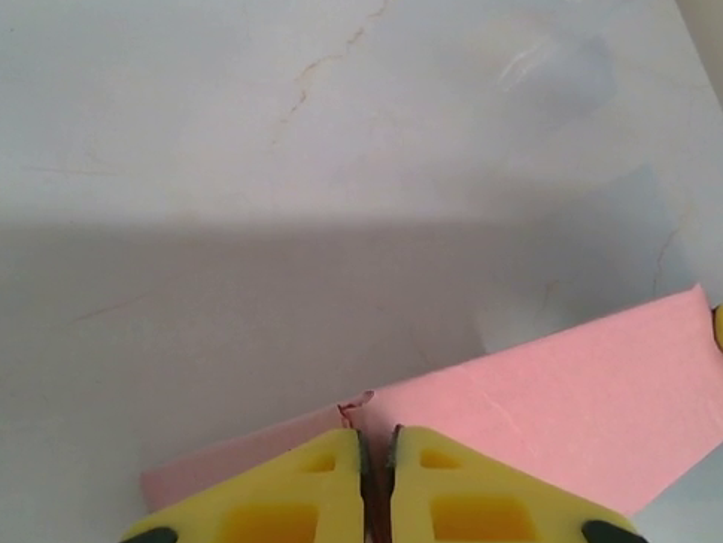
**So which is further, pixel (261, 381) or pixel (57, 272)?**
Pixel (261, 381)

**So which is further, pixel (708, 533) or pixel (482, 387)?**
Pixel (708, 533)

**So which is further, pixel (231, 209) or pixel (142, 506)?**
Pixel (231, 209)

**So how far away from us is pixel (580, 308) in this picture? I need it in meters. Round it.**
0.32 m

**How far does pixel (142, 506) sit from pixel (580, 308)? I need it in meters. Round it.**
0.24 m

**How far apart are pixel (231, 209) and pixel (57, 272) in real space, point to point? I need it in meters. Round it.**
0.06 m

